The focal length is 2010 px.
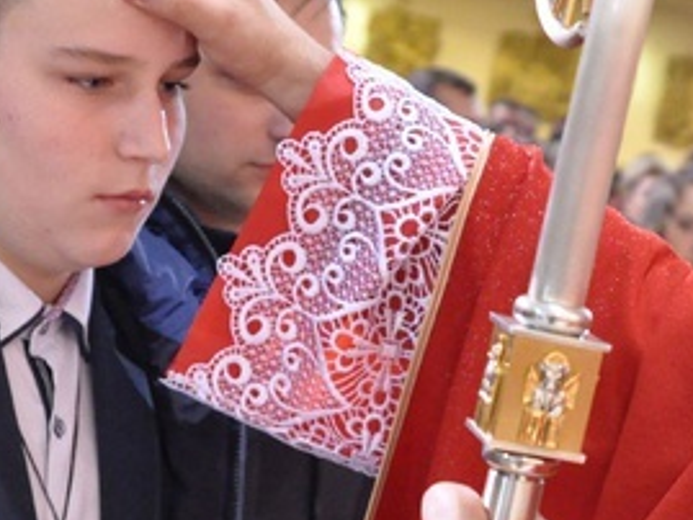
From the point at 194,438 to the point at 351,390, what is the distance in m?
0.18

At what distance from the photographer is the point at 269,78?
6.59 feet

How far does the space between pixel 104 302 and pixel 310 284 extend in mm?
250

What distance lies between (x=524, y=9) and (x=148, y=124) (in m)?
13.6

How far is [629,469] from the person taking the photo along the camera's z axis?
1888mm

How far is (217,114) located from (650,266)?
0.94m

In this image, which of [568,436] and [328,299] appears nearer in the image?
[568,436]

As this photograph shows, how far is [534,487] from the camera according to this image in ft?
4.90

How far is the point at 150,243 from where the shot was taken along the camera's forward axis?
2.26 m

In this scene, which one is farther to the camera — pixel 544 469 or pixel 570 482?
pixel 570 482

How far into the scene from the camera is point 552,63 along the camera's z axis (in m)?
15.4

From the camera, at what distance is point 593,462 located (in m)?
1.93

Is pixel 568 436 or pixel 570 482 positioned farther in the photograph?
pixel 570 482

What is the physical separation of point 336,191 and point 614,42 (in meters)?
0.65

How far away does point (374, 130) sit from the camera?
80.0 inches

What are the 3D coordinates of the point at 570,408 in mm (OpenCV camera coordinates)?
(160, 106, 1433)

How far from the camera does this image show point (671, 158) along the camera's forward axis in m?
16.0

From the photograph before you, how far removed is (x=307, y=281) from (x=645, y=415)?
1.21 feet

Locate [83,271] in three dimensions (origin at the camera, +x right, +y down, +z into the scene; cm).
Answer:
(-27, 1, 205)

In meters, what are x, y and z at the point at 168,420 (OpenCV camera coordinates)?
(-0.18, 0.17, 2.08)

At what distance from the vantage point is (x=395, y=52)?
1519cm
